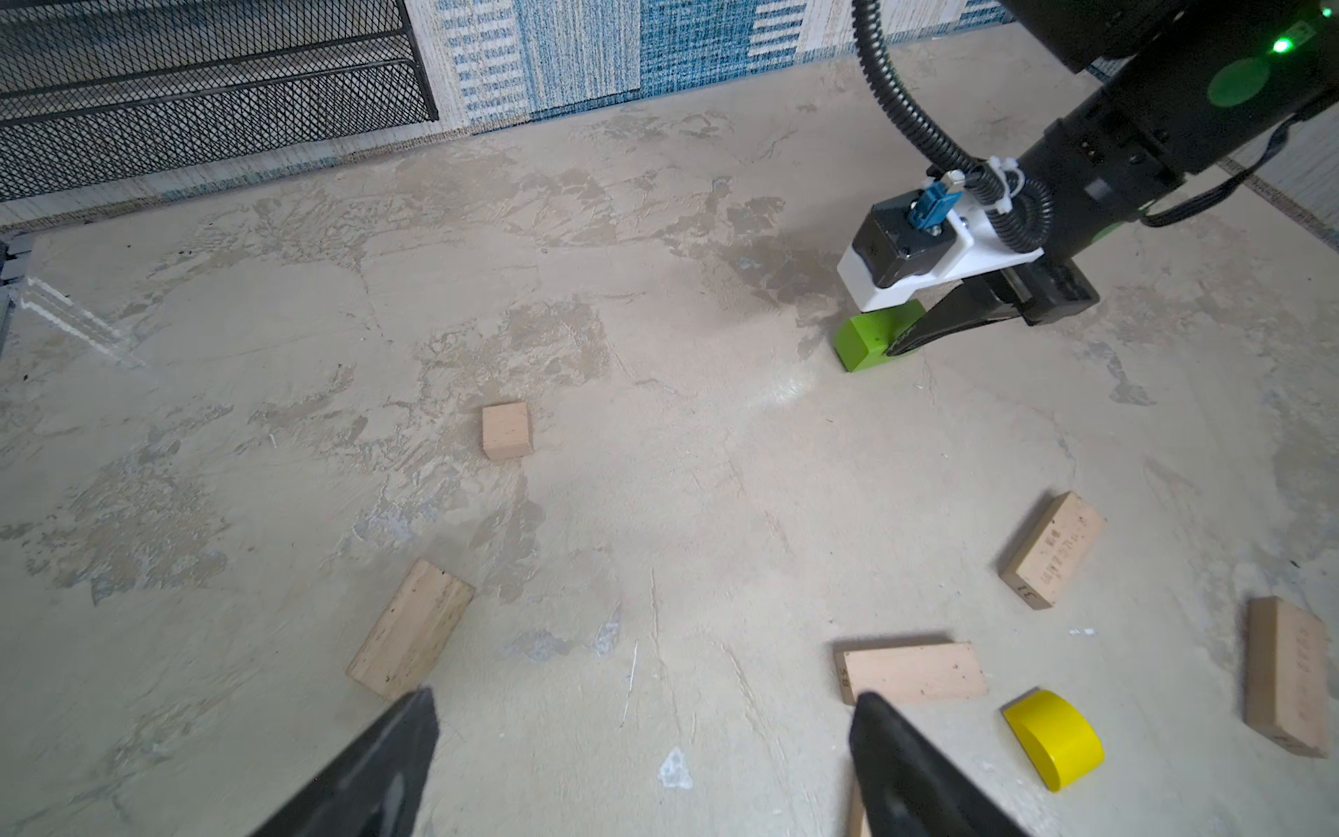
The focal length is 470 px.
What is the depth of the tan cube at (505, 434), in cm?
30.2
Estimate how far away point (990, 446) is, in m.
0.335
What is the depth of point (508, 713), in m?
0.254
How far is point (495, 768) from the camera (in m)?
0.242
